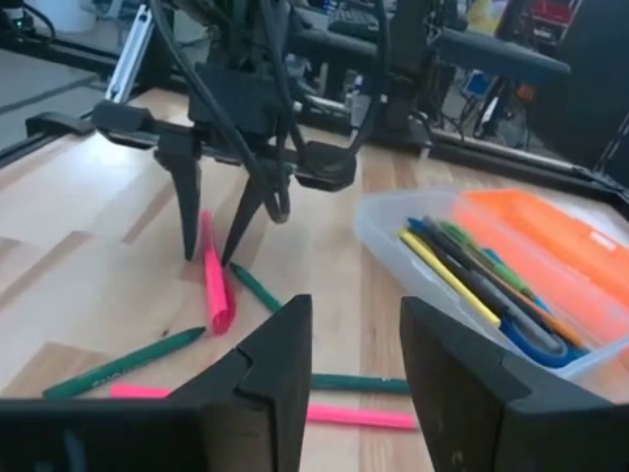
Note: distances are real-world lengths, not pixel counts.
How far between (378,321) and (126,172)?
10.82 inches

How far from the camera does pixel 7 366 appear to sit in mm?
215

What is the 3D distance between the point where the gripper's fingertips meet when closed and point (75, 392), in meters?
0.172

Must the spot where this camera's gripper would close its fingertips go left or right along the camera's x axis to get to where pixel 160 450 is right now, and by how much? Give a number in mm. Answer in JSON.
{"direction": "left", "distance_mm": 24}

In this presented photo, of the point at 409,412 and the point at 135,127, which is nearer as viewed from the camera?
the point at 409,412

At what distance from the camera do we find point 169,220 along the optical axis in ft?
1.170

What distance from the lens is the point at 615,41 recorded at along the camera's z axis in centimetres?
345.9

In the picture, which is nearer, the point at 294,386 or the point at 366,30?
the point at 294,386

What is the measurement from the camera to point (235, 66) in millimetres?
277

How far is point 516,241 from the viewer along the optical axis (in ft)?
1.279

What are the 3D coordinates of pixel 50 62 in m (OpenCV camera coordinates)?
(-0.393, -0.259, 0.635)

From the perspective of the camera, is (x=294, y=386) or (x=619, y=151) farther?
(x=619, y=151)

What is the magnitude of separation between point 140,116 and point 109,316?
0.133m

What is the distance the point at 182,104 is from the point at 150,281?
0.380 metres

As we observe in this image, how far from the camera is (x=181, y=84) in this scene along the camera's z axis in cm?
62.6

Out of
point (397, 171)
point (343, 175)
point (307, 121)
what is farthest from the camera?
point (307, 121)

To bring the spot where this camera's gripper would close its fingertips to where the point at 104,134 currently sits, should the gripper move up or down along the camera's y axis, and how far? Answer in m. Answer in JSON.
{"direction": "up", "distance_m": 0.088}

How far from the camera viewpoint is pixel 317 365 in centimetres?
26.2

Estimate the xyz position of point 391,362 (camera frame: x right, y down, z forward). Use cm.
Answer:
(5.0, 8.2, 27.8)

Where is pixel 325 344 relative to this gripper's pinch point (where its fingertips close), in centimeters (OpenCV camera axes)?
(-0.4, 5.1, 16.9)

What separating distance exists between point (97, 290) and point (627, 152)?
4.285 meters

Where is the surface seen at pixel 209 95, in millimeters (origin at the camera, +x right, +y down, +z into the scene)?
(-62, -82, 250)

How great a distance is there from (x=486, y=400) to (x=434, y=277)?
0.249m

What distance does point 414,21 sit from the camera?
0.545 m

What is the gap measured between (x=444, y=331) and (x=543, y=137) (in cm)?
433.9

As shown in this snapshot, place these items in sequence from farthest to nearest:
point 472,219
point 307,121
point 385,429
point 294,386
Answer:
point 307,121 → point 472,219 → point 385,429 → point 294,386

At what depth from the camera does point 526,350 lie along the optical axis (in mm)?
295
